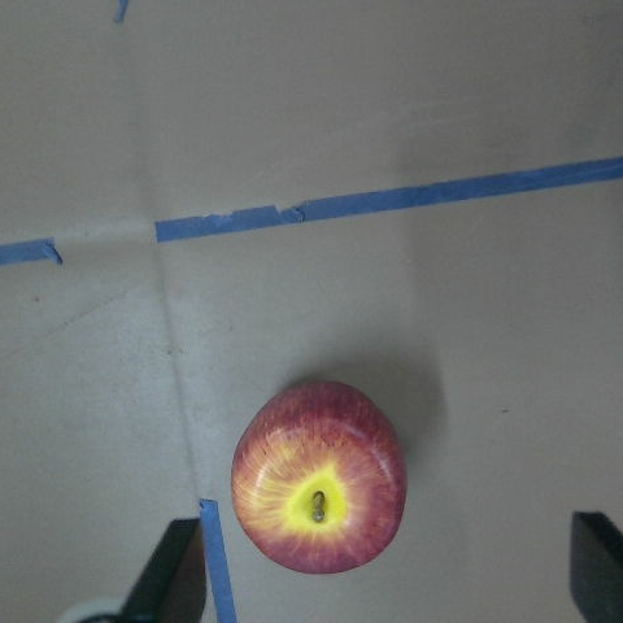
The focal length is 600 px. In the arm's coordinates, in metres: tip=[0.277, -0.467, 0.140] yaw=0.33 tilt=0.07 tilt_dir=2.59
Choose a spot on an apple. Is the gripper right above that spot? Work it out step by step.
Apple: pixel (317, 464)
Going straight down, the gripper lands at: (377, 440)
Error right in the picture ≈ -0.024 m
Error up in the picture ≈ -0.008 m
Picture right, in the arm's axes = (cos(yaw), sin(yaw)) = (cos(0.33), sin(0.33)) = (0.946, 0.324)
Picture up, in the arm's axes = (-sin(yaw), cos(yaw)) = (-0.324, 0.946)
Move = error right × picture right + error up × picture up = -0.024 × (0.946, 0.324) + (-0.008) × (-0.324, 0.946) = (-0.020, -0.015) m
New position = tip + move = (0.277, -0.467) + (-0.020, -0.015) = (0.257, -0.482) m
Distance to move = √((-0.020)² + (-0.015)²) = 0.025 m
Lined up (within 0.02 m)? 0.025 ≥ 0.02, so no
